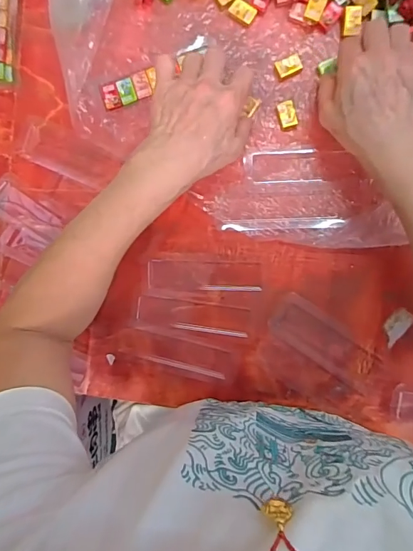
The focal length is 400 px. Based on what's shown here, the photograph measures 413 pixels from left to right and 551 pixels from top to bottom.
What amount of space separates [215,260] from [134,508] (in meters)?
0.26

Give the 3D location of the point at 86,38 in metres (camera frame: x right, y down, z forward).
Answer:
(-0.114, -0.225, 0.381)

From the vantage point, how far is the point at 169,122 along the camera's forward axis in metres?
0.35

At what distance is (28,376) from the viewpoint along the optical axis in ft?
1.04

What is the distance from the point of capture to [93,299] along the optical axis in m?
0.36

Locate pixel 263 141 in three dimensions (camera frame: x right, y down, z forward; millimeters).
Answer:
(61, -142, 425)

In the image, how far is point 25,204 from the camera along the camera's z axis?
44.0 cm

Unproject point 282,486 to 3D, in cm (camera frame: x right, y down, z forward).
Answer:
(5.4, 15.2, 28.8)

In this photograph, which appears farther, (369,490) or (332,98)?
(332,98)

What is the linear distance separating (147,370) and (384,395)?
0.859ft

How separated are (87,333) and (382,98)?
1.233 ft

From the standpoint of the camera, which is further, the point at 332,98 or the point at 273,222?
the point at 273,222

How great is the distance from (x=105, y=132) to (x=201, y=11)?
0.16 metres

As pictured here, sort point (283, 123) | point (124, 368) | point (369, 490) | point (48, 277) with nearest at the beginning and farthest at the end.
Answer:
point (369, 490) → point (48, 277) → point (283, 123) → point (124, 368)

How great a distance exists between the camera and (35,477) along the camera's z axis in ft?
0.79

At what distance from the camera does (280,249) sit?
433 millimetres

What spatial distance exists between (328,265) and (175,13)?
0.31 metres

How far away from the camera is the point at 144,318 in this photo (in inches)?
17.43

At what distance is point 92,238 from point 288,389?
0.870 ft

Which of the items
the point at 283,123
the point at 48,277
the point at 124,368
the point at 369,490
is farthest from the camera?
the point at 124,368

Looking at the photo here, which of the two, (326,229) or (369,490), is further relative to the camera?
(326,229)

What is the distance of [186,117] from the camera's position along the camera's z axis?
1.128 feet

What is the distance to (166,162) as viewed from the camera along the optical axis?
0.34 meters
